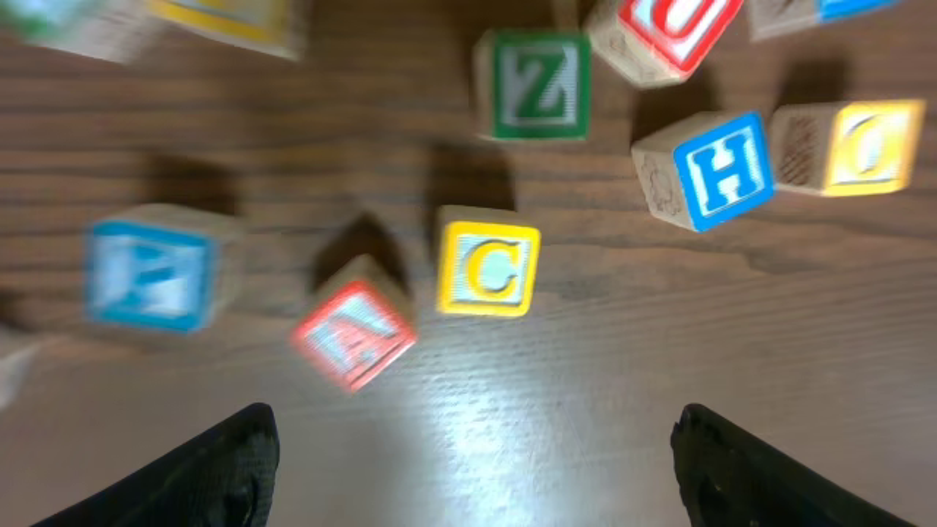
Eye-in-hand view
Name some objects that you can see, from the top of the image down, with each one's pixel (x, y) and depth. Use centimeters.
red letter block: [652, 43]; 13.9 cm
green letter block: [530, 85]; 13.7 cm
yellow letter block: [851, 148]; 15.6 cm
blue letter block: [725, 173]; 15.3 cm
yellow letter block: [488, 259]; 14.9 cm
blue letter block: [144, 275]; 13.6 cm
red letter block: [360, 322]; 14.9 cm

